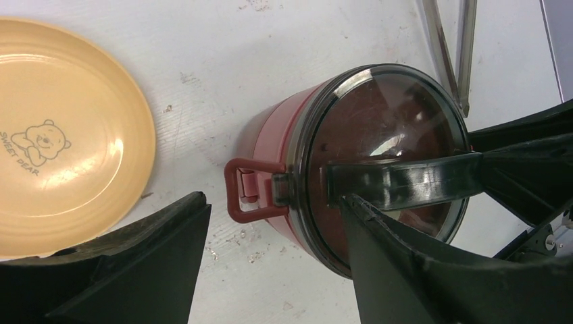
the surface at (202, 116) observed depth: 32 cm
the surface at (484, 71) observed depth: 47 cm
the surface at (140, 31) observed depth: 29 cm
